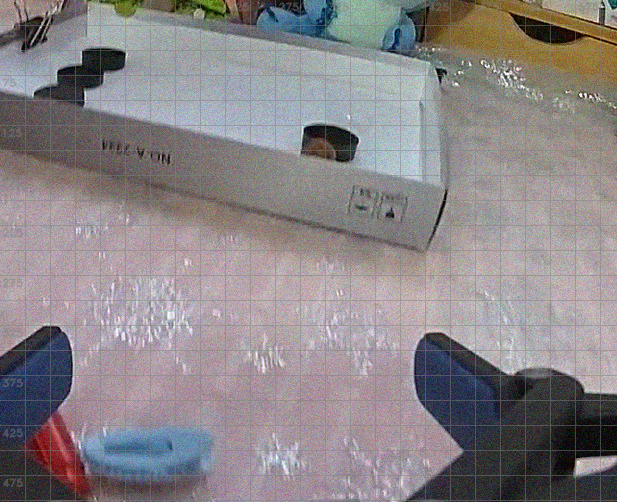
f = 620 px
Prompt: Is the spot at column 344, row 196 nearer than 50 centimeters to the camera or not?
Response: Yes

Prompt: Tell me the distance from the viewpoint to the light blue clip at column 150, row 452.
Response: Approx. 17.3 centimeters

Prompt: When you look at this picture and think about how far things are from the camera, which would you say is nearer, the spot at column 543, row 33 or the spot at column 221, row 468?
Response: The spot at column 221, row 468

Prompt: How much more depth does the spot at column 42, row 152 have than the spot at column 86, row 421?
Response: Approx. 12.2 centimeters

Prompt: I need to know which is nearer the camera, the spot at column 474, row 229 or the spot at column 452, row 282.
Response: The spot at column 452, row 282

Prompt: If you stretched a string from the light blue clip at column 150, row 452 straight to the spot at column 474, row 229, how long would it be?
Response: Approx. 22.2 centimeters

